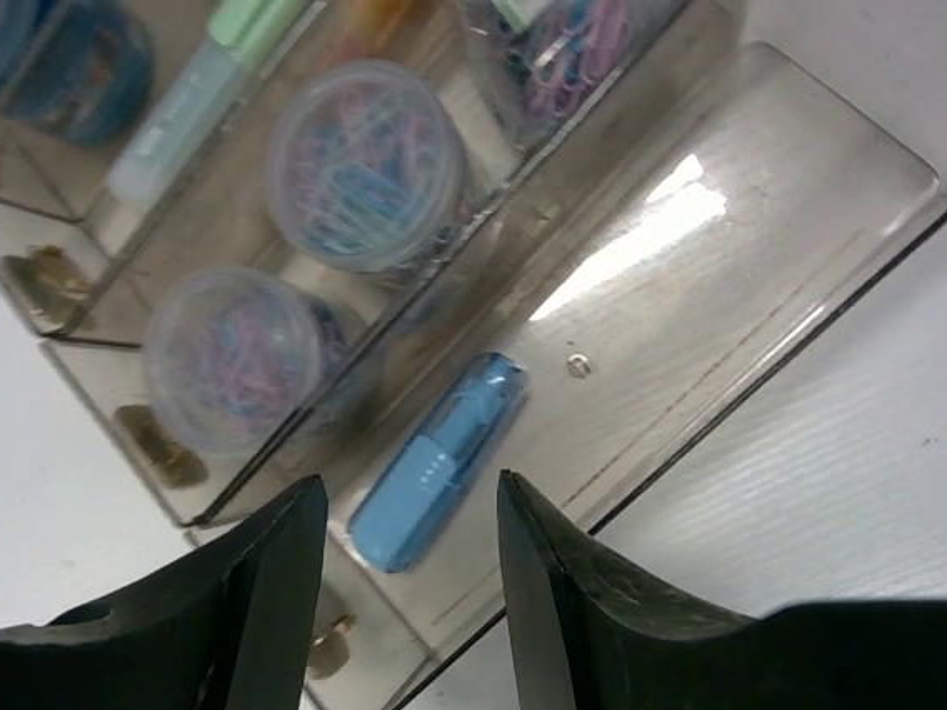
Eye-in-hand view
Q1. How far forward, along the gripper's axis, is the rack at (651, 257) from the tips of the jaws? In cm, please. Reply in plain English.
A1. The rack at (651, 257): 9.2 cm.

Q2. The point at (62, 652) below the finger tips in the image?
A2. Yes.

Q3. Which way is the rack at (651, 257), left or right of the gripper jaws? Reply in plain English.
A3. Pretty sure it's right.

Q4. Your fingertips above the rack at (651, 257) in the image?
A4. No.

